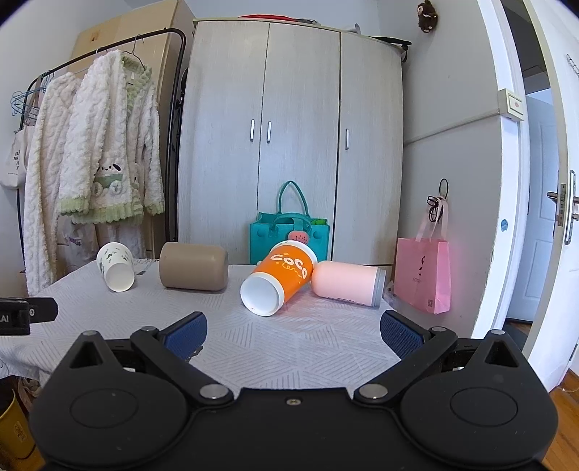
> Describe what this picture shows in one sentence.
A black gripper faces a pale tabletop with several cup-like objects lying on it, in a room with a tall wardrobe, a clothes rack and hanging bags.
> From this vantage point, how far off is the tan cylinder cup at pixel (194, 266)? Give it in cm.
Around 38.1 centimetres
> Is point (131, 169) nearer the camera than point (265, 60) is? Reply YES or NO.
YES
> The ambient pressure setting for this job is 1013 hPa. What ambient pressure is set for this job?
The ambient pressure is set to 1013 hPa.
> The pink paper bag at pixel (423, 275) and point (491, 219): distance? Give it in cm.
Around 34.0 centimetres
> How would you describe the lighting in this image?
Bright and fairly even
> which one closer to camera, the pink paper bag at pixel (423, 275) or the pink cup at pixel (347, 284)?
The pink cup
